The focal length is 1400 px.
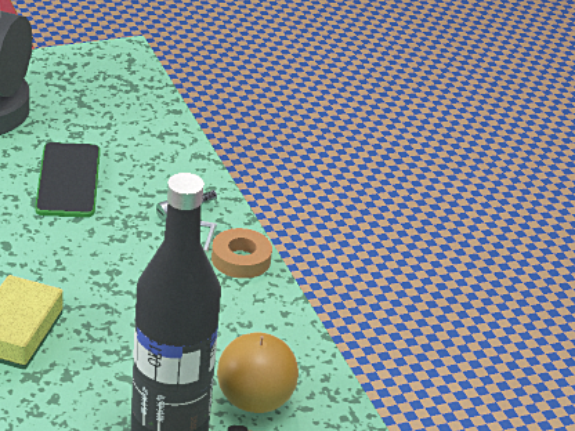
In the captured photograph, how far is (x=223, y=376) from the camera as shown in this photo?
4.477ft

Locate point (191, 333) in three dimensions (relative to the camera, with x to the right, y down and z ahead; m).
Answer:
(-0.085, 0.104, 1.233)

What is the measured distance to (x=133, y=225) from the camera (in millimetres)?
1618

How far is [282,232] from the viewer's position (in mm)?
2982

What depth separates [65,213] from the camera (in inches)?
63.56

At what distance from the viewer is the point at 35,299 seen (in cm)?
144.6

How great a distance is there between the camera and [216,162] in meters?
1.738

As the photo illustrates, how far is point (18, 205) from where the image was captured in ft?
5.343

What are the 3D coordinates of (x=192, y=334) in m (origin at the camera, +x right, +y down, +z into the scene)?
(-0.084, 0.106, 1.234)

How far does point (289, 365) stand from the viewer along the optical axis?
4.476 feet

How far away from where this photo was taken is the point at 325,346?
1484mm

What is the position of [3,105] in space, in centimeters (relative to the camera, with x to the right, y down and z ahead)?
(-35.4, -13.7, 173.2)
